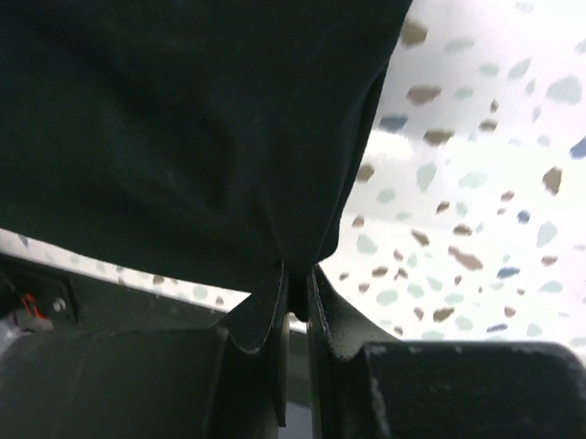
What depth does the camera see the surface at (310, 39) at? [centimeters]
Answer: 22.8 cm
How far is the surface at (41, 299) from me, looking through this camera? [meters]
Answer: 0.454 m
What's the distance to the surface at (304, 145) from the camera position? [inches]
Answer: 9.9 in
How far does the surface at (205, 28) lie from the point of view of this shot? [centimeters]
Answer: 24.4 cm
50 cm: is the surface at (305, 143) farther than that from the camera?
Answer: Nope
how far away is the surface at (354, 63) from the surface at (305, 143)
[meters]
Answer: 0.059 m
